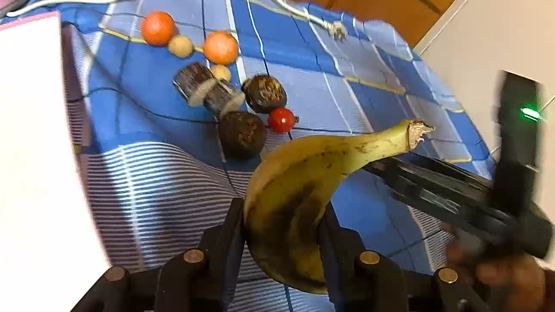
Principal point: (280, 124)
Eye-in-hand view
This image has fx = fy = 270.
If the camera's axes are x right, y down, z forward, what are the coordinates of the banana relative to the camera, in metres?
Answer: (0.004, 0.019, 0.091)
